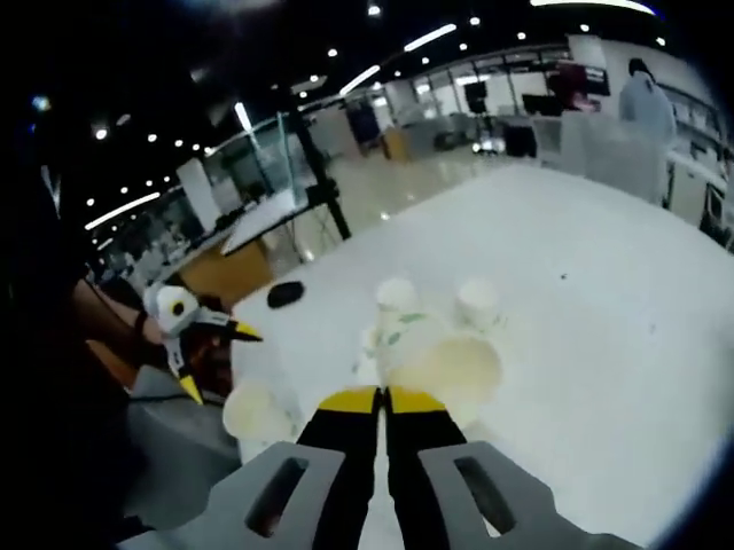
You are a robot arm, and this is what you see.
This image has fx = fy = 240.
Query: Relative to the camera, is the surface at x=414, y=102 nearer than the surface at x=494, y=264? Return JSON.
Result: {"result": false}
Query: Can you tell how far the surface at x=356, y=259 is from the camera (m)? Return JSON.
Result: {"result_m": 0.58}
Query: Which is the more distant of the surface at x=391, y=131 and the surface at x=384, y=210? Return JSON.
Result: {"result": "surface at x=391, y=131"}
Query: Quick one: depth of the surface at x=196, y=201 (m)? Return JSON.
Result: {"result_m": 4.40}
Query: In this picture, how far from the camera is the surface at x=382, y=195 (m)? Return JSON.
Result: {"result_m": 3.46}
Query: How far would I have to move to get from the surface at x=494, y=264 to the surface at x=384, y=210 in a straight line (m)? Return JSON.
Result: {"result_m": 2.73}
